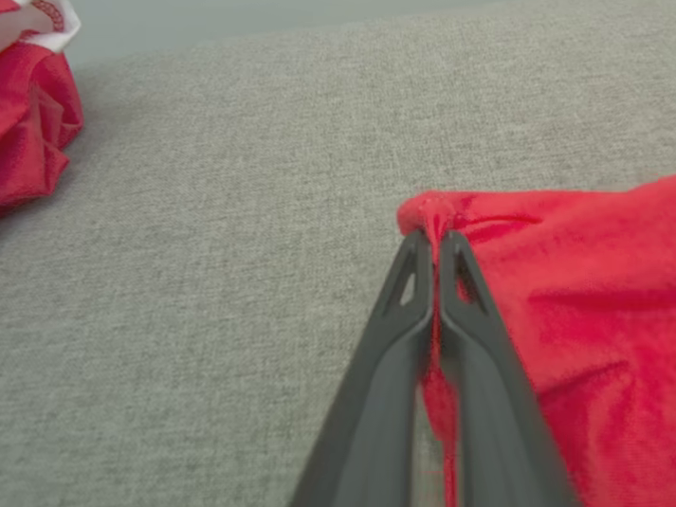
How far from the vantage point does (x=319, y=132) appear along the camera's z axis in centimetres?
17.5

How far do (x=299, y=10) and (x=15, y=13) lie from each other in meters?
0.404

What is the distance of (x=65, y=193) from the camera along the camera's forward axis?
187 millimetres

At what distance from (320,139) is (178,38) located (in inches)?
18.30

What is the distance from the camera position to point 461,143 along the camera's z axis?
0.154m

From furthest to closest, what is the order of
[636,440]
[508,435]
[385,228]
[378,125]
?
1. [378,125]
2. [385,228]
3. [636,440]
4. [508,435]

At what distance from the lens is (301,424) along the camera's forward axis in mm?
112

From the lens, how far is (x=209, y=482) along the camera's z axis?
0.360 feet

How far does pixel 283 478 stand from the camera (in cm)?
10.6

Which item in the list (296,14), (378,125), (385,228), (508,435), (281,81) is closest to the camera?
(508,435)

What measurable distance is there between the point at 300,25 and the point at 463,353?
536 mm

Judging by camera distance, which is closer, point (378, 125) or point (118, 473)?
point (118, 473)

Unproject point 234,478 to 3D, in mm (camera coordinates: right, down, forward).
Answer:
(-22, 49, 109)

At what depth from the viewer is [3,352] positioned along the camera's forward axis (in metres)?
0.148

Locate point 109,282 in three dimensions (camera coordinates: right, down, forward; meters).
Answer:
(-0.069, 0.009, 0.153)

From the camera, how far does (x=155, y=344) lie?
13.5 centimetres

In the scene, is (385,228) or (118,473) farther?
(385,228)

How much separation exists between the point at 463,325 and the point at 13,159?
0.169 meters

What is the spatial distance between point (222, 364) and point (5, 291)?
0.086m

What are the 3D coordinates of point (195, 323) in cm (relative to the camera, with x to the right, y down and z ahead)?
(-3.8, 1.9, 13.6)

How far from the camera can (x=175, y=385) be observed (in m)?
0.126

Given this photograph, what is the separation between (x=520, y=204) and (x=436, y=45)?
0.376 ft

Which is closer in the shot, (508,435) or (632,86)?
(508,435)
